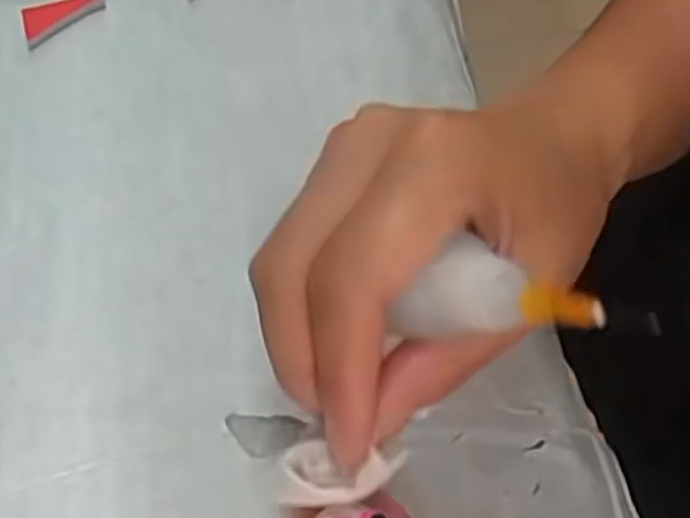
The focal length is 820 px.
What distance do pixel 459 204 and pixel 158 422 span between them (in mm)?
132

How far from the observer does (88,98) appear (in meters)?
0.304

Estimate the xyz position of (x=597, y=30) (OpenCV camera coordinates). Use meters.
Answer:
(0.094, -0.085, 0.304)

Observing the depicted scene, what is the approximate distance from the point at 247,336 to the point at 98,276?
5.6 centimetres

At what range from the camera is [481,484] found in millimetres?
257

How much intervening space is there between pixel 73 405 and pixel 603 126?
7.09 inches

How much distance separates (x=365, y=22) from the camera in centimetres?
32.6

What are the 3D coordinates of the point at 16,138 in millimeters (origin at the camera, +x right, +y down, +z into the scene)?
(-121, -44, 293)

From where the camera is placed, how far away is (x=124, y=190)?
0.949 feet

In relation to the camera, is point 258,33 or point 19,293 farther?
point 258,33

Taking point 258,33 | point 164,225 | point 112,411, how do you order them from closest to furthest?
point 112,411
point 164,225
point 258,33

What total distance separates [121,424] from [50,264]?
61 millimetres

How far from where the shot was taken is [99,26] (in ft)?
1.053

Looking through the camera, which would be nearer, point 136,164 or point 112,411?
point 112,411

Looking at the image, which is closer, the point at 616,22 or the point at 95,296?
the point at 95,296

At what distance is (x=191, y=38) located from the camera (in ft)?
1.048

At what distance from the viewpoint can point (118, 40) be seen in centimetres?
31.9

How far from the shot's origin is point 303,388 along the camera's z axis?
18.7cm

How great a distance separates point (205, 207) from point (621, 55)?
5.84 inches

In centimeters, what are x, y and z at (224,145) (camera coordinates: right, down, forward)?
(-4.4, -4.2, 29.7)

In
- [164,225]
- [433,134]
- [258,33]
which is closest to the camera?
[433,134]

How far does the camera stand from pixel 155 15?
326mm

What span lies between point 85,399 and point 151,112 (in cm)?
10.9
